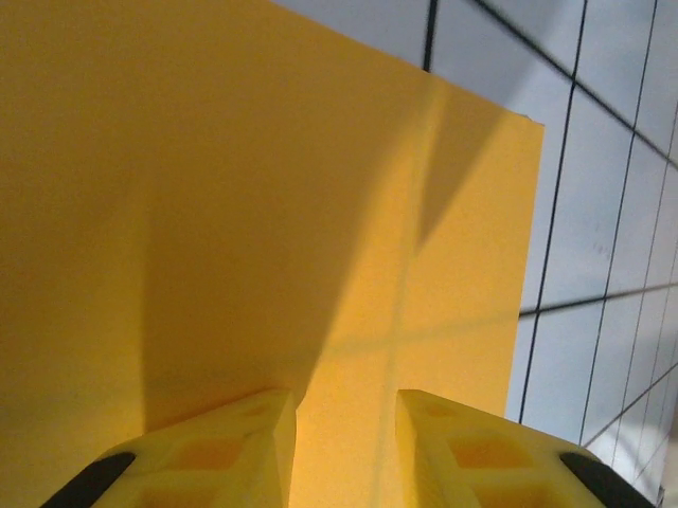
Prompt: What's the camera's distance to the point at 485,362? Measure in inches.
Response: 6.2

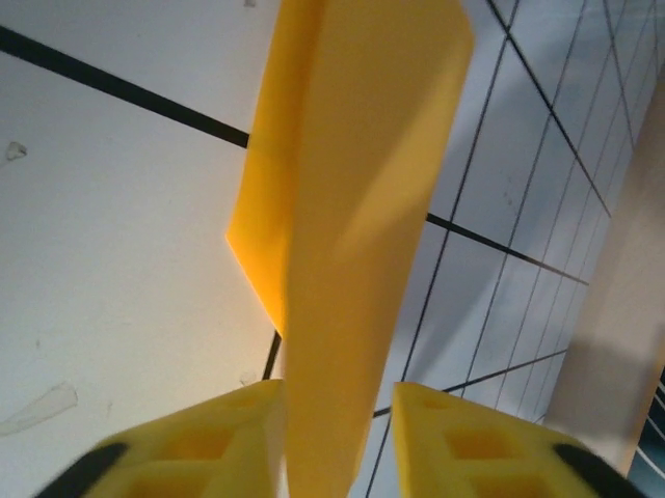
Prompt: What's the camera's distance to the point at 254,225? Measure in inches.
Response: 4.5

